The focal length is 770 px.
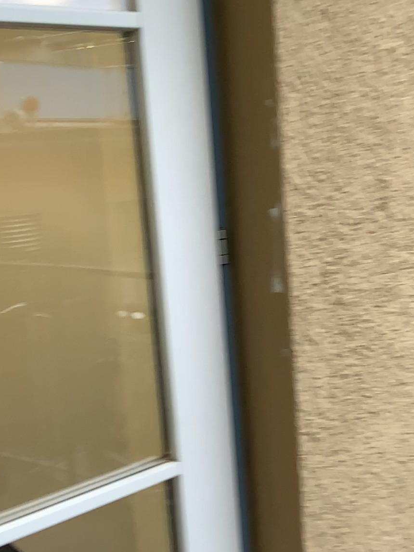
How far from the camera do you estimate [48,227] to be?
2.32 m

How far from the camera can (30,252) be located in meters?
2.46

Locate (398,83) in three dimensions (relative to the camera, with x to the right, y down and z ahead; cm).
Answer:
(37, -38, 148)

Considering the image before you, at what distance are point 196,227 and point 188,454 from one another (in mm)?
419

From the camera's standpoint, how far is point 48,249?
92.3 inches

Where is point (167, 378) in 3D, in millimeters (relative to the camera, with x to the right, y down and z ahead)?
(-70, 185, 1384)

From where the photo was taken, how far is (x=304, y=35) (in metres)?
1.32

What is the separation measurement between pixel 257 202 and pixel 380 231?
279mm

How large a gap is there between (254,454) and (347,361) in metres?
0.26

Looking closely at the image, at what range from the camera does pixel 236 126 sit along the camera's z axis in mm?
1366

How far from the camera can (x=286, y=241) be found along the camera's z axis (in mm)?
1345

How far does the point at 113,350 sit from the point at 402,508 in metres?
0.86

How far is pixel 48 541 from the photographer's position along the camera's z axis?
272 centimetres

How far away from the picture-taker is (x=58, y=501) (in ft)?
4.13

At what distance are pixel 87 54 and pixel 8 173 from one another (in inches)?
28.1

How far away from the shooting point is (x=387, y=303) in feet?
4.99

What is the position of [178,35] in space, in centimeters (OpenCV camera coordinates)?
(-5, -41, 133)
